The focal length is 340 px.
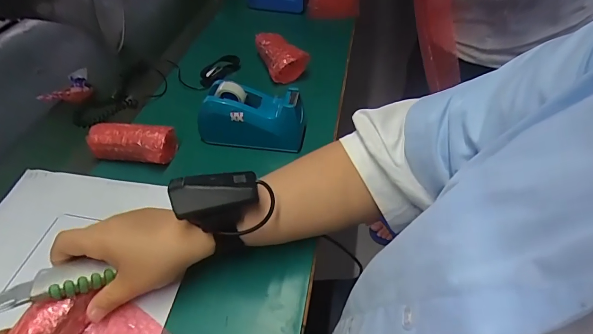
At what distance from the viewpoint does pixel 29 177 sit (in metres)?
0.432

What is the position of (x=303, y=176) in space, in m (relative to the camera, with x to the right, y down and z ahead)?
(0.007, 0.009, 0.327)

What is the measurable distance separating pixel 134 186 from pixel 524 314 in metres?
0.409

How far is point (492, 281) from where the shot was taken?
164 mm

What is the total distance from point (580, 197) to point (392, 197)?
0.567ft

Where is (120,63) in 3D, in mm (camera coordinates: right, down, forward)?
(-338, -200, 659)

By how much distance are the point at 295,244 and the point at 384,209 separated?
0.097m

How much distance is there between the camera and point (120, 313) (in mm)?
322

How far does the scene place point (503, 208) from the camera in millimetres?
177

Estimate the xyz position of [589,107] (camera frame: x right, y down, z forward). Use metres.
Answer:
(0.142, -0.029, 0.166)

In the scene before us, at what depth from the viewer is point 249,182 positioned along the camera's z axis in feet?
0.947

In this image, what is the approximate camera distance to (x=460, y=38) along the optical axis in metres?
0.594

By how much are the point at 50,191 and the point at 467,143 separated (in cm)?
46.1

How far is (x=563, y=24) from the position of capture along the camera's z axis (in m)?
0.537

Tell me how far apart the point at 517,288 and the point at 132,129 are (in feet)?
1.429

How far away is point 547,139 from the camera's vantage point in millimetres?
179

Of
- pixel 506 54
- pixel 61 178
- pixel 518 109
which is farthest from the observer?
pixel 506 54

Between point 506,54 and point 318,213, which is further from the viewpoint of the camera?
point 506,54

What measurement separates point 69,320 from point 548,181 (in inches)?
14.23

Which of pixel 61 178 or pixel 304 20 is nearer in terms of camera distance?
pixel 61 178

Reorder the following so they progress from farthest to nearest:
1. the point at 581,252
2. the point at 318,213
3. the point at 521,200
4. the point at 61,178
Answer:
the point at 61,178 > the point at 318,213 > the point at 521,200 > the point at 581,252

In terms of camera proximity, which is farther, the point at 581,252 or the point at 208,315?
the point at 208,315

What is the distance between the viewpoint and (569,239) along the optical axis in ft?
0.488
